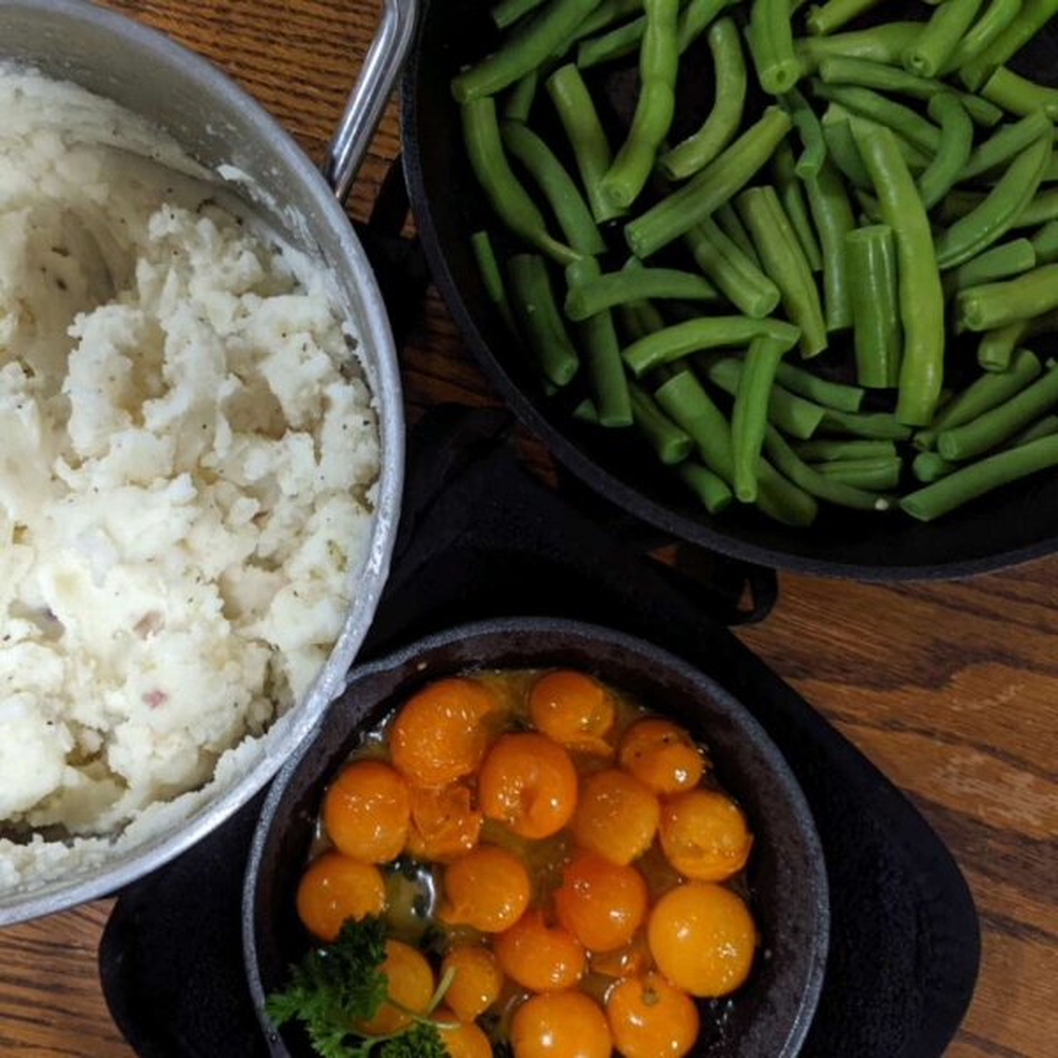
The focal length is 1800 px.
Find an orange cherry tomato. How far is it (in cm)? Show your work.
Pixel: (702, 938)
Edge pixels: (676, 887), (730, 991)
Size in the image = √((730 − 676)² + (991 − 887)²) = 117 px
Actual size ≈ 3.1 cm
Depth = focal length × actual size ÷ size in the image = 1800 × 3.1 ÷ 117 = 47.7 cm
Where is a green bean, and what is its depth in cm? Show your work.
Pixel: (908, 275)
Edge pixels: (887, 131), (930, 417)
Size in the image = √((930 − 887)² + (417 − 131)²) = 289 px
Actual size ≈ 7.5 cm
Depth = focal length × actual size ÷ size in the image = 1800 × 7.5 ÷ 289 = 46.7 cm
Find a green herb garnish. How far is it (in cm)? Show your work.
Pixel: (353, 998)
Edge pixels: (291, 967), (447, 1051)
Size in the image = √((447 − 291)² + (1051 − 967)²) = 177 px
Actual size ≈ 4.4 cm
Depth = focal length × actual size ÷ size in the image = 1800 × 4.4 ÷ 177 = 44.7 cm
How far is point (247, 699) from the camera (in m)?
0.414
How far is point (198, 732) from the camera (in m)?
0.412
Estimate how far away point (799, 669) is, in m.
0.499
